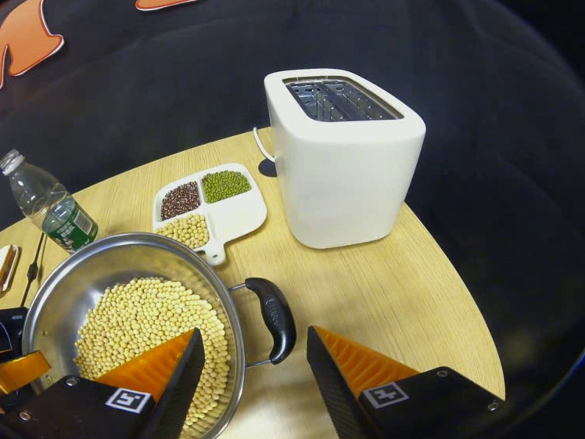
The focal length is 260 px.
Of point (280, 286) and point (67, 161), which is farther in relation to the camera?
point (67, 161)

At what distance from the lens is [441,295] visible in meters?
0.22

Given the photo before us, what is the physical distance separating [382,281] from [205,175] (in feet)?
1.00

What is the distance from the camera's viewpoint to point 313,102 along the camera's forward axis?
0.25 m

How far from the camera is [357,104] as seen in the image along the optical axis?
23.1 centimetres

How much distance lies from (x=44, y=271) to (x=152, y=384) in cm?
40.6

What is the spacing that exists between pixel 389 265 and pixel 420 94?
20.14 inches

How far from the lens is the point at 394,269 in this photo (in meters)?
0.25

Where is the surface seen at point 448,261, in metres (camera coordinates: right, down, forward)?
(0.183, 0.052, 0.244)

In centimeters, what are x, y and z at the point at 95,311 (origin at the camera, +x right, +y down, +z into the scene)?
(-22.6, 12.6, 20.7)

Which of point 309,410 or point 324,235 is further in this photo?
point 324,235

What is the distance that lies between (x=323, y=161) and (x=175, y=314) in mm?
211

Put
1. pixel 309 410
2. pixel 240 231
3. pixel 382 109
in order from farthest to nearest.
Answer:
pixel 240 231, pixel 382 109, pixel 309 410

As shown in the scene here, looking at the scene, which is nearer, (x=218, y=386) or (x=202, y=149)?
(x=218, y=386)

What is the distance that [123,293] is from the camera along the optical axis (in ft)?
0.74

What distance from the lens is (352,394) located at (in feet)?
0.23

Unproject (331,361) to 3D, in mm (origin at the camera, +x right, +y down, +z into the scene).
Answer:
(22, 77, 102)

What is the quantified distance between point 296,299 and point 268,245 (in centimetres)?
8.0

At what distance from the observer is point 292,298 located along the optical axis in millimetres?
233

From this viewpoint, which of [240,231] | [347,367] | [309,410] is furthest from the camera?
[240,231]

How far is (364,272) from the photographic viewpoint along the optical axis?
0.811ft

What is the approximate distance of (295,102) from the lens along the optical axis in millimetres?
193

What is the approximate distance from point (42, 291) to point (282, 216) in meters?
0.32
